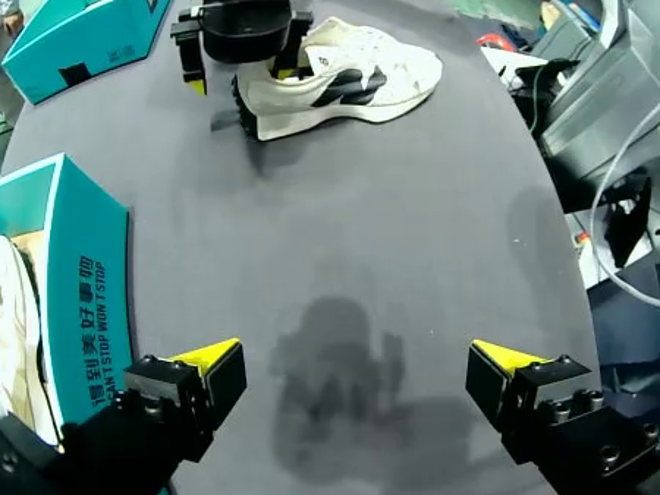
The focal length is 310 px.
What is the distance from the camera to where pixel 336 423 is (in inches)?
11.51

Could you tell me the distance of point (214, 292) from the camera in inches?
12.53

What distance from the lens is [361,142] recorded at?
38.0 centimetres

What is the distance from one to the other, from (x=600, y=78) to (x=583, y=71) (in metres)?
0.124

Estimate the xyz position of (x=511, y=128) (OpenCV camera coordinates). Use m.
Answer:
(0.291, -0.196, 0.418)

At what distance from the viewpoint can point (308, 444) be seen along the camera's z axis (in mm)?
284

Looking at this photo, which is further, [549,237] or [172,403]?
[549,237]

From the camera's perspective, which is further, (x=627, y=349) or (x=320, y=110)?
(x=627, y=349)

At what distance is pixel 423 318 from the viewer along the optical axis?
329 mm

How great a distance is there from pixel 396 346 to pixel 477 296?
0.384ft

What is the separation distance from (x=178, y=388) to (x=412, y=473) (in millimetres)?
338

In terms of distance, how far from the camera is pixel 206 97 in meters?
0.381

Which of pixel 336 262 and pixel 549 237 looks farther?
pixel 549 237

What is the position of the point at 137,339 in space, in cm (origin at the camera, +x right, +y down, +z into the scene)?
(-22.3, 10.5, 29.5)

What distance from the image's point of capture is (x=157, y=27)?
1.357ft

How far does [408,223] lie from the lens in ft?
1.171

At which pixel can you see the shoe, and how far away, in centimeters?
(352, 75), 31.5 centimeters

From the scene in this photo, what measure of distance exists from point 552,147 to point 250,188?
78.8cm
